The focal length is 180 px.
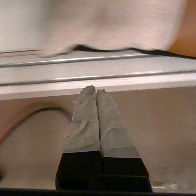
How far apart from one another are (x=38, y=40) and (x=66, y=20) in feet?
0.43

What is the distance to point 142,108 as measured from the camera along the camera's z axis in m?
0.49

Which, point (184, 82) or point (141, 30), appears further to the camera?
point (184, 82)

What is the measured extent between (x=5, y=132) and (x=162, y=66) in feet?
1.37

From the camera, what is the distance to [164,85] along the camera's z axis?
1.383ft

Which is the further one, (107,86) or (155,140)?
(155,140)

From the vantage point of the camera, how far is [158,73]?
415 millimetres

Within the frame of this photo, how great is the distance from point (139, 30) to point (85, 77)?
155 millimetres

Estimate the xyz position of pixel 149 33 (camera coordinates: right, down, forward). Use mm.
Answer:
(80, -102, 291)

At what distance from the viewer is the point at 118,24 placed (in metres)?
0.28

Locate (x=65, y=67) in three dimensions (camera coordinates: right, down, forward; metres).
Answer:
(-0.073, -0.068, 0.389)

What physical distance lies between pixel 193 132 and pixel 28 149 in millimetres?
447

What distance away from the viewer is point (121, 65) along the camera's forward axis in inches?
15.88

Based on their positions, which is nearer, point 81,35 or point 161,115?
point 81,35

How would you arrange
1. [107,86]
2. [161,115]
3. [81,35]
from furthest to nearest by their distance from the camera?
[161,115]
[107,86]
[81,35]

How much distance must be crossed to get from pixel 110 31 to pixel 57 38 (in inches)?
3.32

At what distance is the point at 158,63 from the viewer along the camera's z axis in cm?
41.3

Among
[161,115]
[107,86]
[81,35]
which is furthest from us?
[161,115]

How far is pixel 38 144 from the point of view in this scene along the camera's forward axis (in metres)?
0.45

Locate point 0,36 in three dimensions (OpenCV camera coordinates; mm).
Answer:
(-211, -133, 361)

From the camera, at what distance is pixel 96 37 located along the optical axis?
0.28 metres

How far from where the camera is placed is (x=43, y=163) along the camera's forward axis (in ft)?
1.50

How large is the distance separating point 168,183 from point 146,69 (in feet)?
1.08
